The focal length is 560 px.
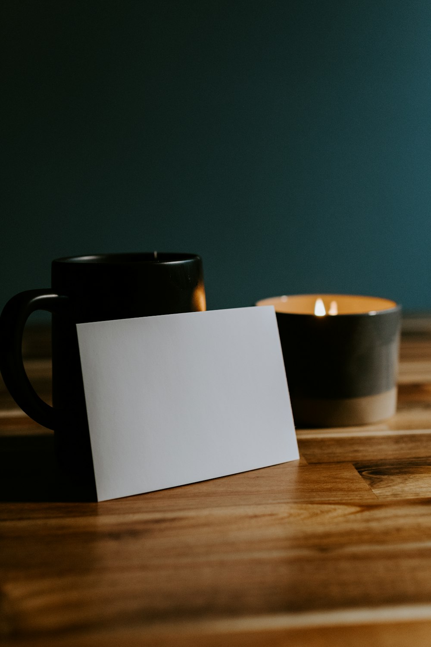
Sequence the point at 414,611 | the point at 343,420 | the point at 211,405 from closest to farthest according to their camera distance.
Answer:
the point at 414,611
the point at 211,405
the point at 343,420

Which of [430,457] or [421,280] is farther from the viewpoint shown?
[421,280]

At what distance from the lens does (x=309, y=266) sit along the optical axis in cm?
138

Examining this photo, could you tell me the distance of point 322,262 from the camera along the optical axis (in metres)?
1.38

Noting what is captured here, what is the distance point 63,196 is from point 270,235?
51cm

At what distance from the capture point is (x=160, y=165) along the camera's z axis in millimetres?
1322

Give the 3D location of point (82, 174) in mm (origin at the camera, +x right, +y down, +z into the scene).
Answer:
(-315, -354, 1322)

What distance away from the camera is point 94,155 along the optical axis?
4.31 ft

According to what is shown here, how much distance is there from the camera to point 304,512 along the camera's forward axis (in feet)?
1.07

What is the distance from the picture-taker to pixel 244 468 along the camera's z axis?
0.38 meters

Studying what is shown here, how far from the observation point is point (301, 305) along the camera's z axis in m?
0.59

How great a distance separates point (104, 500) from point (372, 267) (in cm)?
117

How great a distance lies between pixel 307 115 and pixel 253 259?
1.18ft

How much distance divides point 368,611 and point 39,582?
0.15 m

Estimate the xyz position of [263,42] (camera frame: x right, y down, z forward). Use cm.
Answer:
(11, -64, 128)

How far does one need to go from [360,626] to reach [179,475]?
153mm

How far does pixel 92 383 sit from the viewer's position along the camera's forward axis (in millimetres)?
343

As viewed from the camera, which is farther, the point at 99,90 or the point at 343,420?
the point at 99,90

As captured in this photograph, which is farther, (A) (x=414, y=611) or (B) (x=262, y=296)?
(B) (x=262, y=296)

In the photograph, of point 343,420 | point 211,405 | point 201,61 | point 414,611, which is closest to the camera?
point 414,611

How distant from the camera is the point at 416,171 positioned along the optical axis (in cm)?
136

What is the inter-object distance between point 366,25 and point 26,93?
0.79 metres

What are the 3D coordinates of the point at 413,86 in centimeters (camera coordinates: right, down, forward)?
(46, -56, 131)
